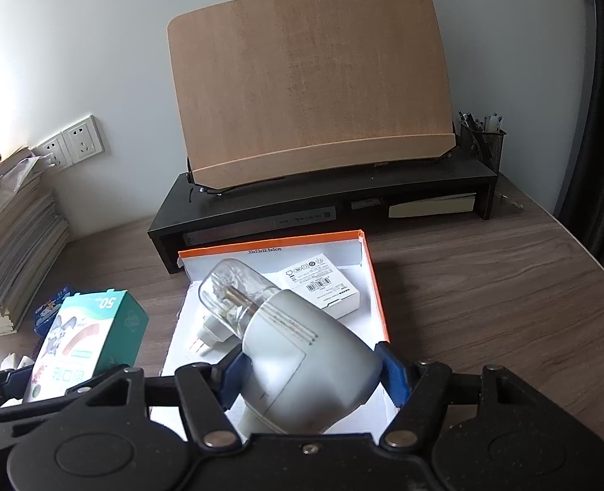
How far is the surface at column 369, row 185 from where the picture was taken? [millimetres] Leave out the unit. Answer: 386
Depth check: is the surface at column 80, row 399 in front of the surface at column 96, row 285 from the camera's point of view? Reply YES or NO. Answer: YES.
Report the depth value at the surface at column 343, row 381. [millimetres] Leave out the unit. Answer: 101
What's the distance to the surface at column 241, row 172 from the camera position? [millimetres] Leave out the unit. Answer: 411
What distance is there between the surface at column 369, row 185 and the surface at column 343, row 381? [millimetres] Leave out the unit. Answer: 318
Can you estimate how far the surface at column 96, row 285 is from the surface at column 281, row 205? [millimetres] Leave out the unit. Answer: 341
